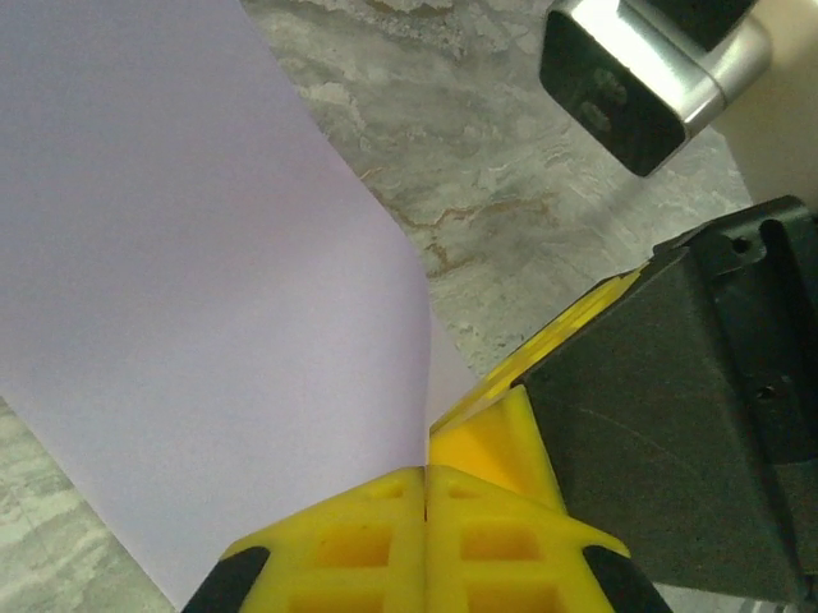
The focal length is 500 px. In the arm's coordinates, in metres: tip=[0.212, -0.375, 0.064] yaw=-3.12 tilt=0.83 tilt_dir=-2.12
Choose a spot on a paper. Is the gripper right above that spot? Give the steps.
Paper: at (217, 332)
Spot straight below the gripper: (331, 473)
Gap right in the picture ≈ -0.032 m
Gap up in the picture ≈ 0.035 m
Picture right, in the arm's axes = (cos(yaw), sin(yaw)) = (cos(-3.12), sin(-3.12)) = (-1.000, -0.022)
Picture up, in the arm's axes = (-sin(yaw), cos(yaw)) = (0.022, -1.000)
Move = gap right × picture right + gap up × picture up = -0.032 × (-1.000, -0.022) + 0.035 × (0.022, -1.000) = (0.033, -0.034) m
Goal = tip + move = (0.212, -0.375) + (0.033, -0.034) = (0.245, -0.409) m
Distance to move = √(0.033² + (-0.034)²) = 0.047 m
Lined up (within 0.02 m)? 0.047 ≥ 0.02, so no
